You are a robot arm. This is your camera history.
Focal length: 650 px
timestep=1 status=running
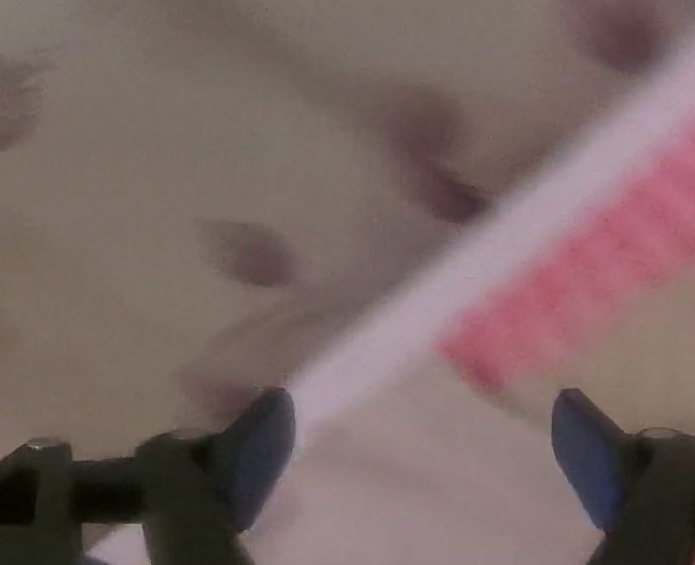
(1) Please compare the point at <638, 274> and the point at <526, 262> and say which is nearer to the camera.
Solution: the point at <638, 274>
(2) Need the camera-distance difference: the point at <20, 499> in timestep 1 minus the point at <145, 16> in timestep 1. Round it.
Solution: -30cm
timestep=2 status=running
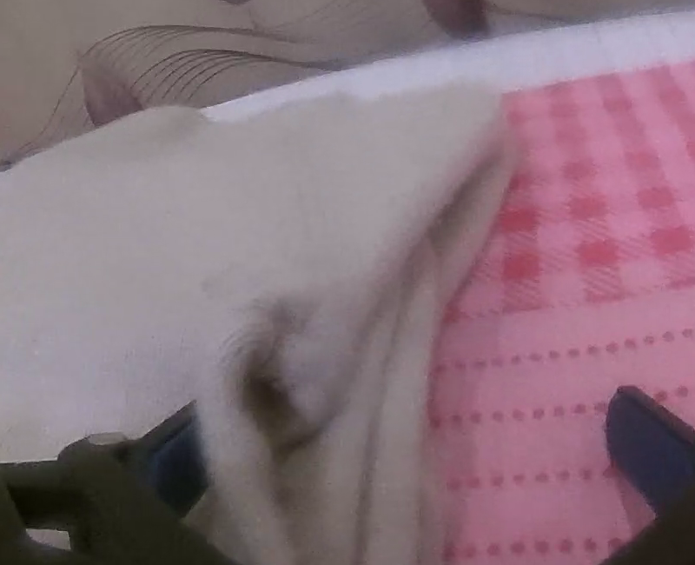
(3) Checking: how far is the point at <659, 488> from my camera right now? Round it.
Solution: 10cm
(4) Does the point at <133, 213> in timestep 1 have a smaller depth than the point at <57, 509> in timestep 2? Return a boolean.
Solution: false
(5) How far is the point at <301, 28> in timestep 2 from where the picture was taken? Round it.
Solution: 41cm
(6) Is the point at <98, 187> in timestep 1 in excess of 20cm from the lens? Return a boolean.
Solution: true
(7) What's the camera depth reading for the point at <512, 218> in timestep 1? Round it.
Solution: 45cm
